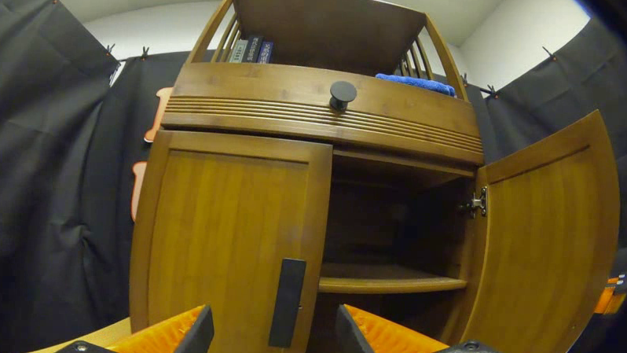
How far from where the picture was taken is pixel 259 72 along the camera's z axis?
0.379 meters

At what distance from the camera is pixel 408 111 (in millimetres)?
385

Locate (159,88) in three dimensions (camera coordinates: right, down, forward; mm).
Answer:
(-647, -448, 882)

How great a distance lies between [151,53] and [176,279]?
1.322 metres

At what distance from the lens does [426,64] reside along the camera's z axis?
1.884ft

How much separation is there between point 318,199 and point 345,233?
0.356 metres

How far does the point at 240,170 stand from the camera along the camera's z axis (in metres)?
0.336

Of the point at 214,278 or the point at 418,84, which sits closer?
the point at 214,278

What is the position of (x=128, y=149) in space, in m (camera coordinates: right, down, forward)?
(-0.746, -0.135, 0.820)

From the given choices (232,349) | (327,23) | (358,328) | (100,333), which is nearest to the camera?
(358,328)

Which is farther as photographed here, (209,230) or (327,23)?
(327,23)

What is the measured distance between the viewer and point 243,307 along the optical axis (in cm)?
29.2

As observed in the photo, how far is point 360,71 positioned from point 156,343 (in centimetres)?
94.3

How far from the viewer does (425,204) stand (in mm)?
560

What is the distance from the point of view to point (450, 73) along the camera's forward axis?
18.14 inches

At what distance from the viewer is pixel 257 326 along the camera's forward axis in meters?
0.287

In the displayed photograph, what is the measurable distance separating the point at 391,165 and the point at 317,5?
58.4cm
